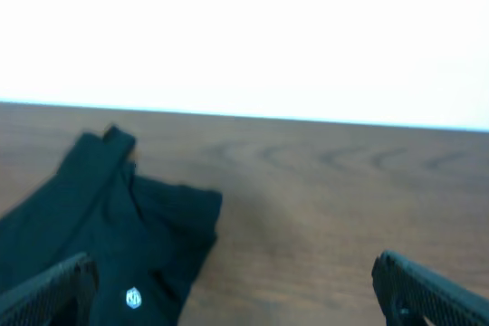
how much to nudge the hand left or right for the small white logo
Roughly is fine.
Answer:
left by 0.12 meters
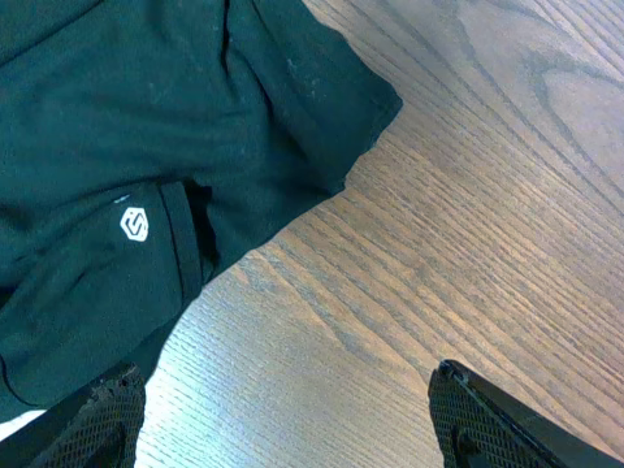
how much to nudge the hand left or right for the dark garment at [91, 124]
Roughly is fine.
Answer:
left by 0.12 meters
